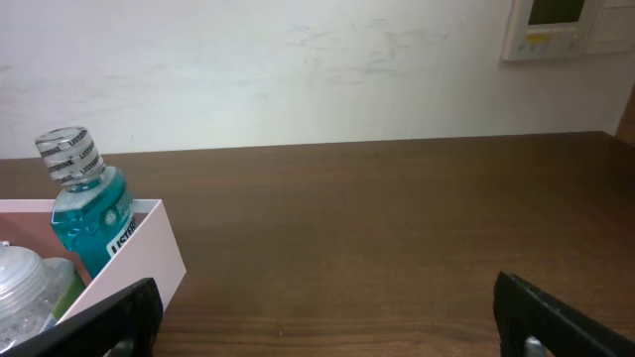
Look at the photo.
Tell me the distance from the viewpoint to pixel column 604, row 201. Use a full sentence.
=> The distance between the lens and pixel column 604, row 201 is 41.5 centimetres.
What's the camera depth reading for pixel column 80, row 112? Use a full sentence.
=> Seen from the camera, pixel column 80, row 112 lies at a depth of 59.5 centimetres.
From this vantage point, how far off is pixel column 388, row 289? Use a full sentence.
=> The camera is separated from pixel column 388, row 289 by 31.0 centimetres.
